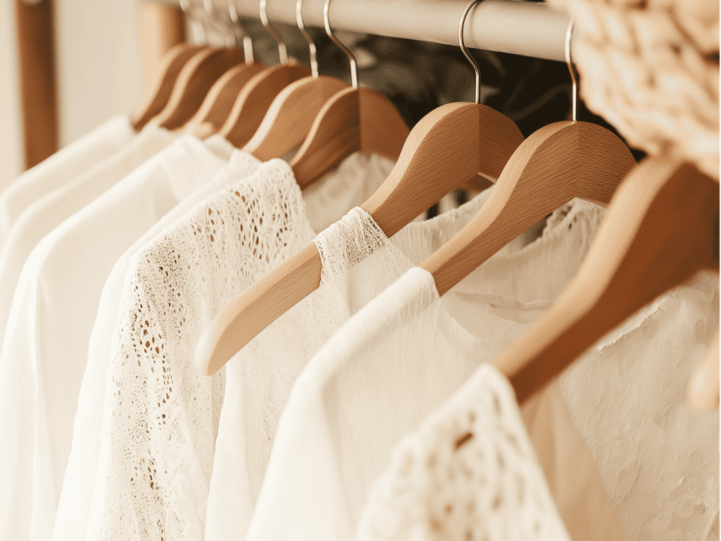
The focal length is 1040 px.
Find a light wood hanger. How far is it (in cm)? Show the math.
Pixel: (535, 189)
Endpoints: (433, 278), (604, 129)
Size in pixels = √((604 - 433)² + (278 - 129)²) = 227 px
Real size ≈ 11.4 cm
Depth = focal length × real size / size in pixels = 1040 × 11.4 / 227 = 52.2 cm
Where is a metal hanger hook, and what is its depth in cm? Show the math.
Pixel: (571, 70)
Endpoints: (571, 20), (574, 121)
Size in pixels = √((574 - 571)² + (121 - 20)²) = 101 px
Real size ≈ 5.3 cm
Depth = focal length × real size / size in pixels = 1040 × 5.3 / 101 = 54.6 cm
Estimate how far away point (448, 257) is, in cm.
48.8
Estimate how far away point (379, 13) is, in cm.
59.7
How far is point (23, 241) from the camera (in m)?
0.652
